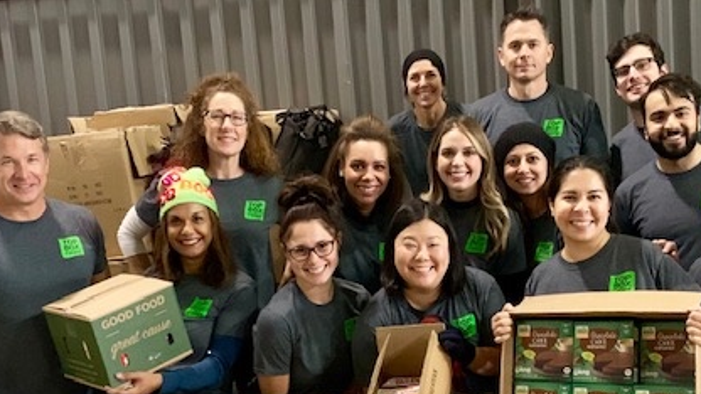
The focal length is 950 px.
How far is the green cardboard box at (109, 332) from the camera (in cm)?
245.7
